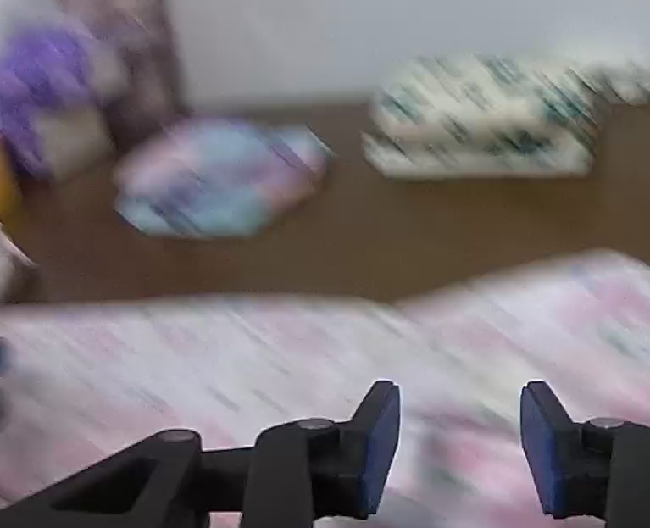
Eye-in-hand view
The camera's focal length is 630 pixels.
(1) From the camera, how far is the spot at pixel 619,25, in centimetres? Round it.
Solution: 54
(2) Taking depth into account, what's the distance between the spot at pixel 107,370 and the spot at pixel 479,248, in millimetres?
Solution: 204
